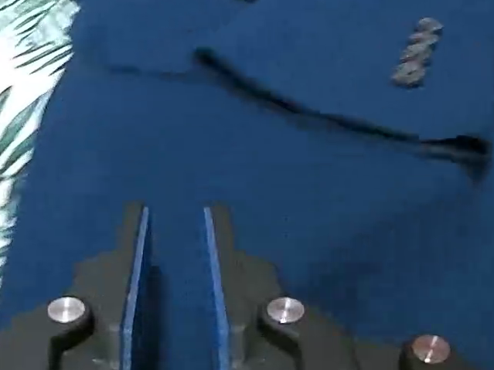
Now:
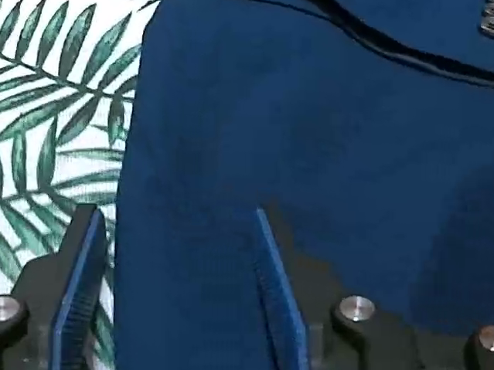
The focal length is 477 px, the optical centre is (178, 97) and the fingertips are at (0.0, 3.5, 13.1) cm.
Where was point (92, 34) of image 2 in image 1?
[3, 117]
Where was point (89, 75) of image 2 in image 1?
out of view
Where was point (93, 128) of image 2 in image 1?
out of view
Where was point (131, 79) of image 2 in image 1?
[29, 160]
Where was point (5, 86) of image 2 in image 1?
out of view
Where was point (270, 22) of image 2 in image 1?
[162, 97]
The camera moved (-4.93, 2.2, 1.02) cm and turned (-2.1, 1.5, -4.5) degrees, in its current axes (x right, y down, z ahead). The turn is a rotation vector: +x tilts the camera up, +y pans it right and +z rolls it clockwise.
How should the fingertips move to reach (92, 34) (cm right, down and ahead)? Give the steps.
In image 1: (3, 117)
Lens distortion: too large to triangulate
Depth ~ 19.3 cm
Right of the camera = (x - centre x) * depth / focal length = (92 - 178) * 19.3 / 477 = -3.5 cm
Down from the camera = (y - centre y) * depth / focal length = (34 - 97) * 19.3 / 477 = -2.5 cm
Offset = (right, down, depth) - fingertips = (-3.5, -2.5, 19.3) - (0.0, 3.5, 13.1) = (-3.5, -6.0, 6.2) cm
Between the fingers? no
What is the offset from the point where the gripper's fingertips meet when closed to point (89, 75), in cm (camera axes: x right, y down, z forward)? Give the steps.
In image 1: out of view, so can't triangulate
Depth ~ 17.3 cm
Right of the camera = (x - centre x) * depth / focal length = (89 - 178) * 17.3 / 477 = -3.2 cm
Down from the camera = (y - centre y) * depth / focal length = (75 - 97) * 17.3 / 477 = -0.8 cm
Offset = (right, down, depth) - fingertips = (-3.2, -0.8, 17.3) - (0.0, 3.5, 13.1) = (-3.2, -4.3, 4.2) cm
Between the fingers? no
